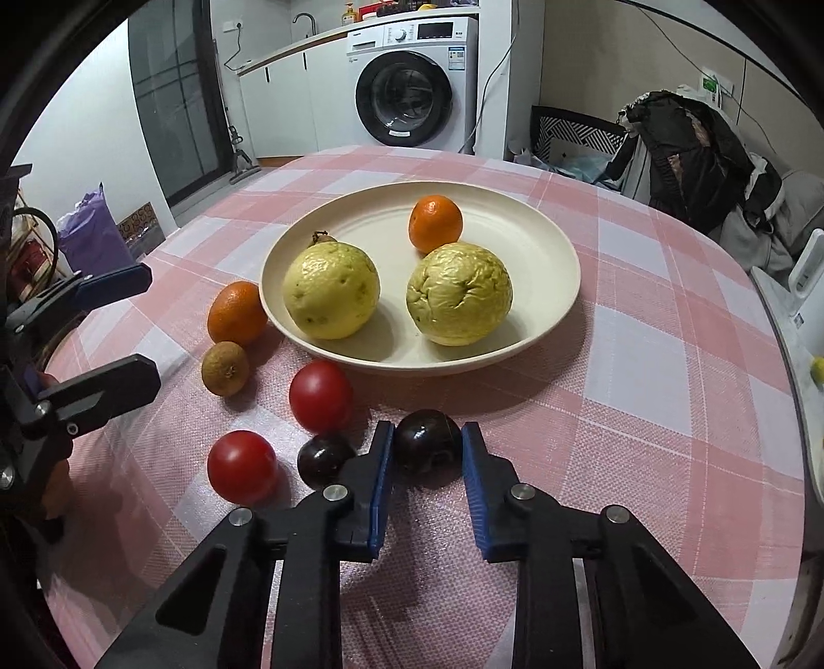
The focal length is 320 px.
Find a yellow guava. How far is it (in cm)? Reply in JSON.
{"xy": [330, 291], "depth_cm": 13.0}
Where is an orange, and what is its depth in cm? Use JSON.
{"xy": [237, 313], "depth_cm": 14.6}
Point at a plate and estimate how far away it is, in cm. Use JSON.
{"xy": [546, 247], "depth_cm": 19.5}
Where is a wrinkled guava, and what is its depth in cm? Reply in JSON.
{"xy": [459, 294], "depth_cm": 12.7}
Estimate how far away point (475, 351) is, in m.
0.154
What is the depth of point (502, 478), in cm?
8.9
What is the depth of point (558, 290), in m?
0.166
